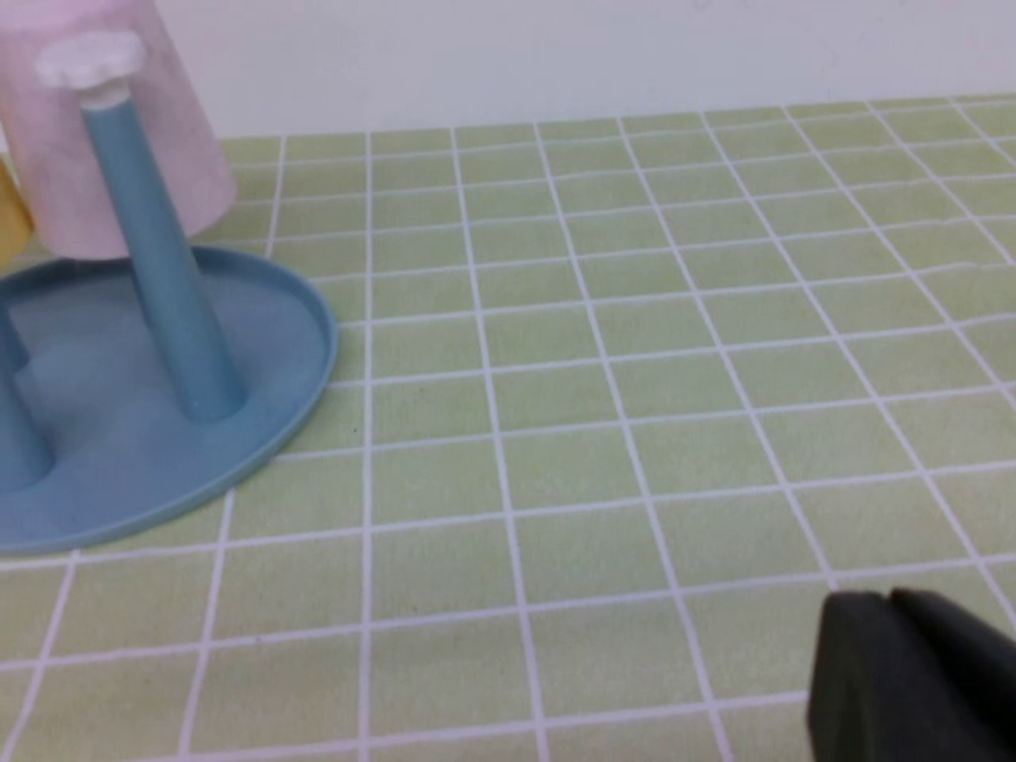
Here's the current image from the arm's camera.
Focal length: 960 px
For this image, determine the depth of the white flower knob at pixel (88, 61). Roughly is fine.
28 centimeters.
Let's figure out how wide the white flower knob at pixel (88, 61) is. Roughly is fine.
3 centimeters.
